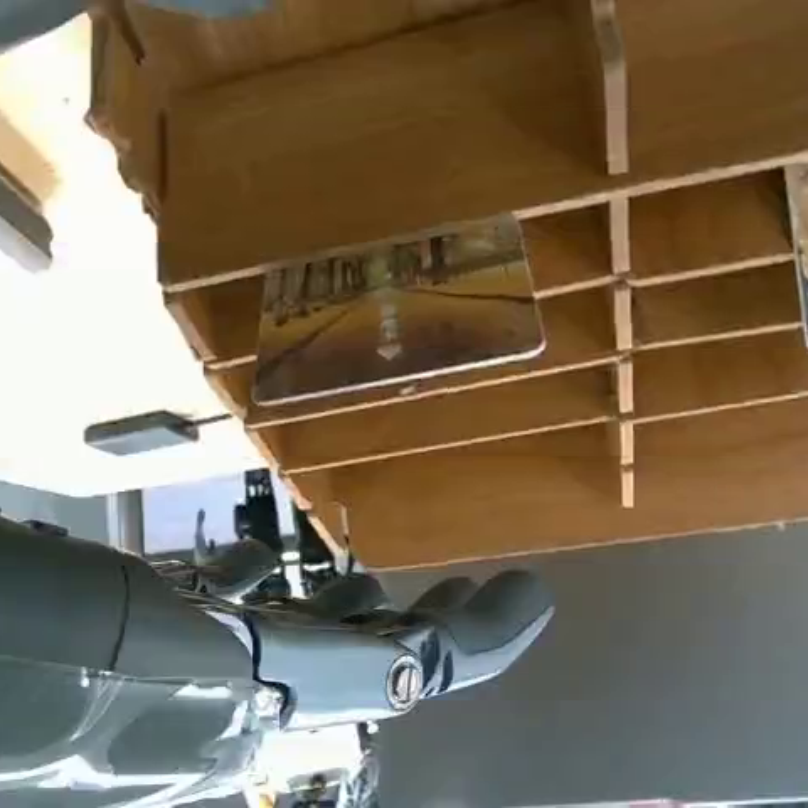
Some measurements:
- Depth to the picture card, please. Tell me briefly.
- 14.0 cm, roughly.
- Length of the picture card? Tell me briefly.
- It measures roughly 5.3 cm.
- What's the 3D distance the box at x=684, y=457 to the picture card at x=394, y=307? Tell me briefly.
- roughly 14.8 cm
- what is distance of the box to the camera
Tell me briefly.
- Close to 24.1 cm.
